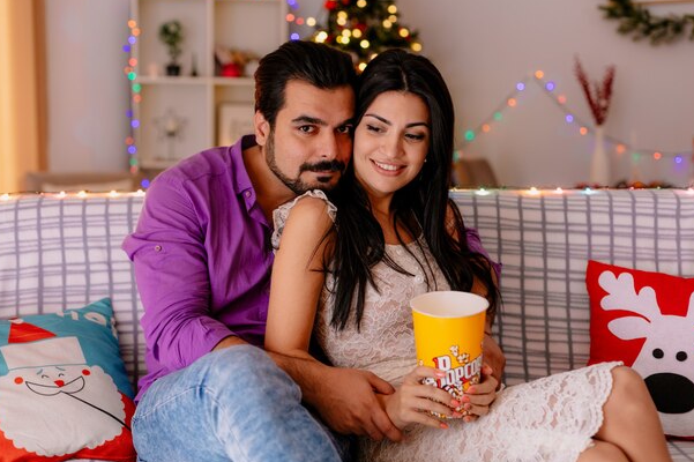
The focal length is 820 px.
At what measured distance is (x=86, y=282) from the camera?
1.87 m

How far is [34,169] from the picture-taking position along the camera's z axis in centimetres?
444

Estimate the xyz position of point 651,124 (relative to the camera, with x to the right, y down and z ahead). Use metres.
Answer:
(1.93, -0.68, 5.17)

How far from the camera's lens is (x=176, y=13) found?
4.98 m

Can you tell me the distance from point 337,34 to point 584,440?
3545mm

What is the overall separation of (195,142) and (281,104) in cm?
344

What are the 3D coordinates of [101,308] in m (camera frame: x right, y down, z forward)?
(-0.55, 0.17, 1.83)

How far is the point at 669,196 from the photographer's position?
201 centimetres

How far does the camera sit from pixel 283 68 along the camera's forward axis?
1731 millimetres

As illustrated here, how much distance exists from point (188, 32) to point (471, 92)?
1.82 m

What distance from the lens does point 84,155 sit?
499cm

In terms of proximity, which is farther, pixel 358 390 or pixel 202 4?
pixel 202 4

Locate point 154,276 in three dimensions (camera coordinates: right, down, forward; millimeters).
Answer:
(-375, 89, 1591)

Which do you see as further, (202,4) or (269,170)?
(202,4)

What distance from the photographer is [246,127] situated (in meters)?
5.01

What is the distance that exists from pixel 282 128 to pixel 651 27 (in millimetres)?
4042

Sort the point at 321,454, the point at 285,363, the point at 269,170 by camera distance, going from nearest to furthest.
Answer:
the point at 321,454 → the point at 285,363 → the point at 269,170

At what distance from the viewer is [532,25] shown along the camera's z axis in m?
5.18

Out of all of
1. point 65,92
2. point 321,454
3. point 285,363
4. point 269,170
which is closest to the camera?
point 321,454

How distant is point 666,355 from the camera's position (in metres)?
1.80

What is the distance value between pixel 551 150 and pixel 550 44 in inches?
26.5

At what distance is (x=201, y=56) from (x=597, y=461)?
4.25 metres
